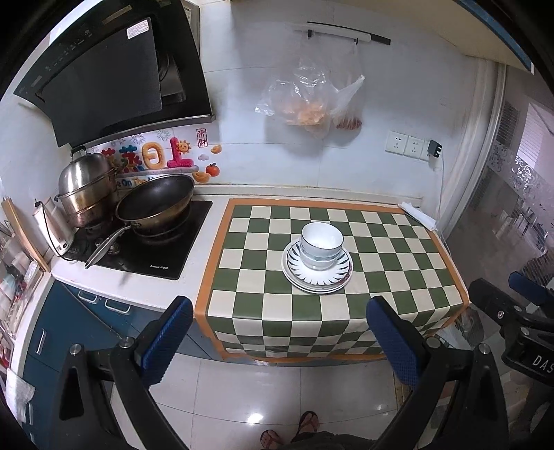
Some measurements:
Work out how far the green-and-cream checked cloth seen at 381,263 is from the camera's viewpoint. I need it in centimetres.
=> Depth: 62.8 cm.
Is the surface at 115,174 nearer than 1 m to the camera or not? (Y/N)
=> Y.
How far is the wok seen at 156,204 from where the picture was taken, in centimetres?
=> Approximately 72.0 cm.
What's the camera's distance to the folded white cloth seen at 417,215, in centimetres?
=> Roughly 79.9 cm from the viewpoint.
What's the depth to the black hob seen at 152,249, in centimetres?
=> Roughly 63.5 cm.
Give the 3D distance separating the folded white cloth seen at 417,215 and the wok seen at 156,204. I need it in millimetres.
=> Close to 1098 mm.
